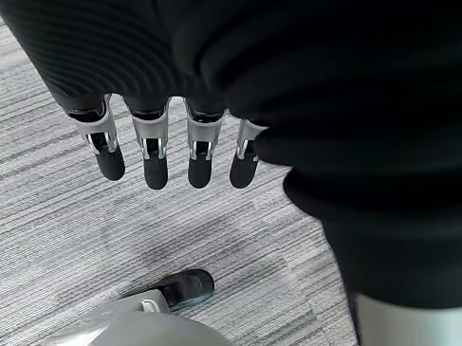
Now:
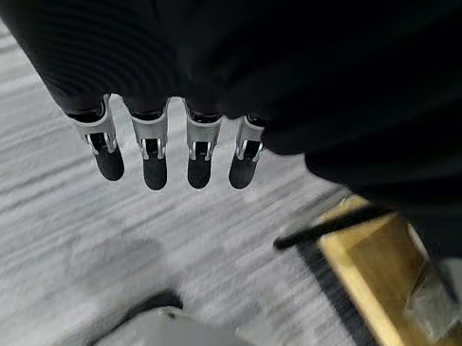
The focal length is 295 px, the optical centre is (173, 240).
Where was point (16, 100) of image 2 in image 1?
hidden
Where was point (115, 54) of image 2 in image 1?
on the gripper
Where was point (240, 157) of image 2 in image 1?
on the gripper
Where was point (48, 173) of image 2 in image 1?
hidden
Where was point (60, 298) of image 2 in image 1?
[99, 236]
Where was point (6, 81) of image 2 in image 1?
hidden
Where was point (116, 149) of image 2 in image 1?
on the gripper
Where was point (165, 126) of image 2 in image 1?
on the gripper
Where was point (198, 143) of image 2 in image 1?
on the gripper
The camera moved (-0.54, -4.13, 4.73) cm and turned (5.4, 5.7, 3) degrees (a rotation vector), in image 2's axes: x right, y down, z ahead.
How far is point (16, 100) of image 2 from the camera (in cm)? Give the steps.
In image 1: hidden, so can't triangulate
Depth: about 54.8 cm
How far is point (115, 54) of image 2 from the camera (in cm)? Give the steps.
In image 1: it moves with the camera, so can't triangulate
Depth: about 7.2 cm
